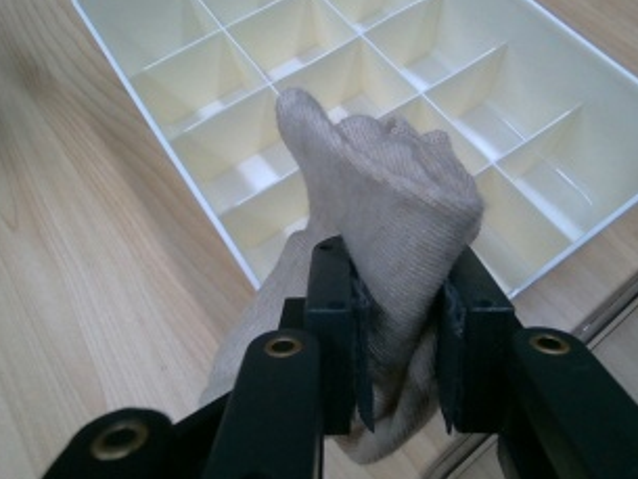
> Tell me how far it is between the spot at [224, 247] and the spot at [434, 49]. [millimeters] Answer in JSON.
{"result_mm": 199}
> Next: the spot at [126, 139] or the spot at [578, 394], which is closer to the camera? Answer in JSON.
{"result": "spot at [578, 394]"}
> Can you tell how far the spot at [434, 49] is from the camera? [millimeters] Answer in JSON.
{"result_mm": 315}
